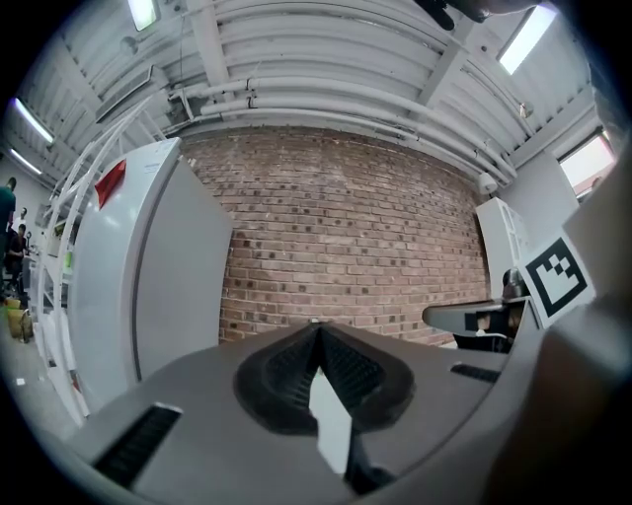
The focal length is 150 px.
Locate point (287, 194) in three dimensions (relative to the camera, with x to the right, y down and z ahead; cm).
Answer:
(-18.6, -37.1, 89.9)

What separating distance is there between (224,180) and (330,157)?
792 mm

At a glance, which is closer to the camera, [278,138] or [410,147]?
[278,138]

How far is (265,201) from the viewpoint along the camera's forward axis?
34.37 inches

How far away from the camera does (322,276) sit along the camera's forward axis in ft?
2.634

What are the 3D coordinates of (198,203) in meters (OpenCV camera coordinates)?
(-0.432, -0.181, 0.445)

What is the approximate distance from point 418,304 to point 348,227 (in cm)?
67.3

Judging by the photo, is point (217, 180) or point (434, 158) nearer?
point (217, 180)

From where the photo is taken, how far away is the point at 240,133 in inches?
39.74

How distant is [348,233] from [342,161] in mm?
600

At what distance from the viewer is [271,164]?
94.8 centimetres

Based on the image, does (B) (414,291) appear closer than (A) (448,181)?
Yes

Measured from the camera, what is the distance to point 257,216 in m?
0.845

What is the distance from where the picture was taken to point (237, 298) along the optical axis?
72.6cm

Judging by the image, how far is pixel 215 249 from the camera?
59.5 cm

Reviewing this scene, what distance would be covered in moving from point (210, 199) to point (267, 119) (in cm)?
111.2

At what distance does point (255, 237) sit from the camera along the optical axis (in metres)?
0.815

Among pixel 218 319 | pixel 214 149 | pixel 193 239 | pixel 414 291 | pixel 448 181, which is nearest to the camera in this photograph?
pixel 193 239

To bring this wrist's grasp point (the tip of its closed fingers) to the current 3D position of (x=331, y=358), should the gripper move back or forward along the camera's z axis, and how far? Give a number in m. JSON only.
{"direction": "back", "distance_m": 0.023}

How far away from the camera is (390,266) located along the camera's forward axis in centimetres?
85.8

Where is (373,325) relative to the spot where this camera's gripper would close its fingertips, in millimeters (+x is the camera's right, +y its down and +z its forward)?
(314, 362, 654)

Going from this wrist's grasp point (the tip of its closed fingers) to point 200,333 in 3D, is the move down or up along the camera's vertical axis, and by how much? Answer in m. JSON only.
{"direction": "down", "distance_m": 0.277}

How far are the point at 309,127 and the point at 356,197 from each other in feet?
2.728

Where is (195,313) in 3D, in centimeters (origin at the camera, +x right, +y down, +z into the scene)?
(-46.3, 22.9, 44.8)

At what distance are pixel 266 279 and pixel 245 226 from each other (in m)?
0.343

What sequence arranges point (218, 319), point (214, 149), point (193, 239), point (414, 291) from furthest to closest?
point (214, 149) → point (414, 291) → point (218, 319) → point (193, 239)

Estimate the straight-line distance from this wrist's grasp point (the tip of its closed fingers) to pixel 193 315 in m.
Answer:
0.598
